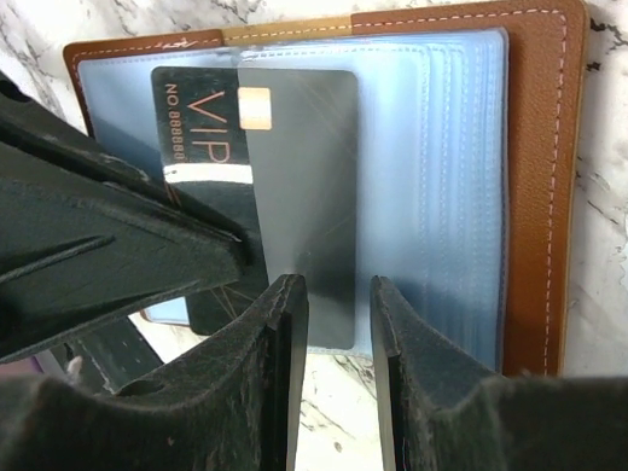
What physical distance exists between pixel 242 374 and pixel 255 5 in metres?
0.123

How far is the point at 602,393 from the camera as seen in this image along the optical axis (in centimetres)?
3.2

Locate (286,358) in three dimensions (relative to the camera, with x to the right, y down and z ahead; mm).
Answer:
(-5, 25, 109)

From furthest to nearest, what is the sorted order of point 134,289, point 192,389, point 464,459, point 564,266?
1. point 134,289
2. point 564,266
3. point 192,389
4. point 464,459

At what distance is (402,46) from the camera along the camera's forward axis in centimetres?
11.8

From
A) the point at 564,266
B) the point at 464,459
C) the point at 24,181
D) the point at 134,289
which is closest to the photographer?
the point at 464,459

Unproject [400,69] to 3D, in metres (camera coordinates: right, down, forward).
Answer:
(0.020, -0.039, 0.120)

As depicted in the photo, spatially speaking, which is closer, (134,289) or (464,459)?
(464,459)

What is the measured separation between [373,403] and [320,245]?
0.063 metres

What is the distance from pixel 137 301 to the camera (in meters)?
0.156

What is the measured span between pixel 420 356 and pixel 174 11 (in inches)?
6.39

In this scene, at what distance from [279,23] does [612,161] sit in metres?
0.093

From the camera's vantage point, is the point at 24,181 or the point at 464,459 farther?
the point at 24,181

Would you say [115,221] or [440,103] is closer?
[440,103]

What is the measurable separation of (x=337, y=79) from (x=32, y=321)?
0.368 feet

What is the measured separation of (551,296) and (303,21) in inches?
3.75

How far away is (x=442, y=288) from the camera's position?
5.20 inches

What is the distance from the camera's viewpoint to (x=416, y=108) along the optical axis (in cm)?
12.0

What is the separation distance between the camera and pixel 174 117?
0.147 meters

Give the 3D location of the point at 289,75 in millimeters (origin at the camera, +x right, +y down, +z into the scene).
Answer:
(-6, -41, 133)

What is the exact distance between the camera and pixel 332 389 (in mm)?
190

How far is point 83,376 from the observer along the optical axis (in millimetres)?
369

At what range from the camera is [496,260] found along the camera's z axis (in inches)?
4.71
